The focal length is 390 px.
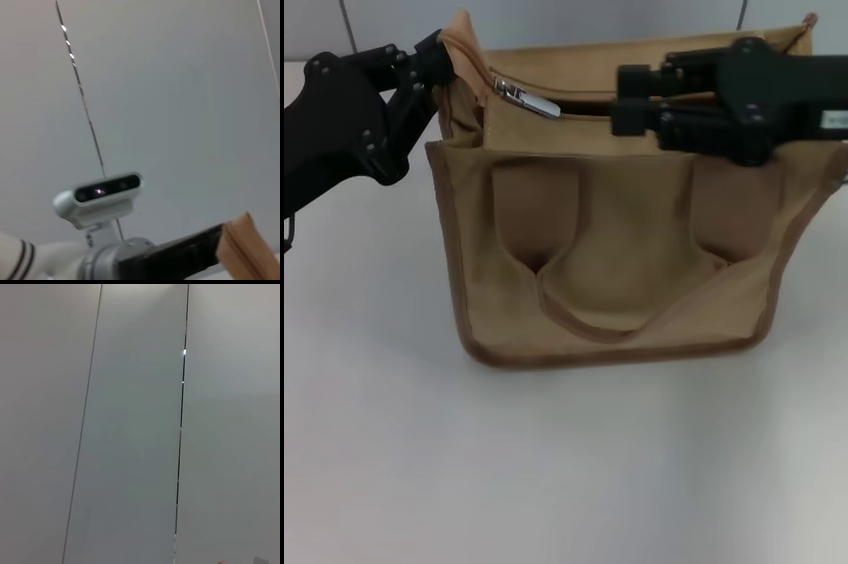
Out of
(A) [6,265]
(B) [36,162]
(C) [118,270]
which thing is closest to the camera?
(C) [118,270]

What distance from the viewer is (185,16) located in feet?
2.682

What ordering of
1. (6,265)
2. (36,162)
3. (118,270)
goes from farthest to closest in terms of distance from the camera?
1. (36,162)
2. (6,265)
3. (118,270)

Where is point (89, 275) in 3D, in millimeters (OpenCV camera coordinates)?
(-49, 132, 392)

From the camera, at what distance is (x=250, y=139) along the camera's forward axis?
838 millimetres

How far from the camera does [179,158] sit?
83.0cm

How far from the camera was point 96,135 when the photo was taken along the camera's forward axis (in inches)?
32.16

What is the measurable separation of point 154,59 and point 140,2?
0.117 m

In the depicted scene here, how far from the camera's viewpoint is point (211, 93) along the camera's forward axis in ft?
2.714

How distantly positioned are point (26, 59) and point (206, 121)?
0.381 metres

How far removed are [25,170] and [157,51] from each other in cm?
35.7

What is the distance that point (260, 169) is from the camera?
0.843 meters

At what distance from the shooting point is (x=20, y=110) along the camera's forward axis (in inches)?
31.64

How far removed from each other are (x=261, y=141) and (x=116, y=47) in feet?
1.190

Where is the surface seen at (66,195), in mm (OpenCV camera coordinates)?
(-69, 53, 383)

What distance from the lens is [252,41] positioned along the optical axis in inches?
32.58

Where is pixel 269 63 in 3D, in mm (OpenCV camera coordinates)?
(275, -162, 832)

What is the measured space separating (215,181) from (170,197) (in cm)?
10.3

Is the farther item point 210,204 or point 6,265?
point 210,204

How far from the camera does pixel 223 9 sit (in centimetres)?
82.1

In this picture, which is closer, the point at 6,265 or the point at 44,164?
the point at 6,265

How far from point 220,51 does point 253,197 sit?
319mm

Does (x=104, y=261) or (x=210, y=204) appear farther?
(x=210, y=204)
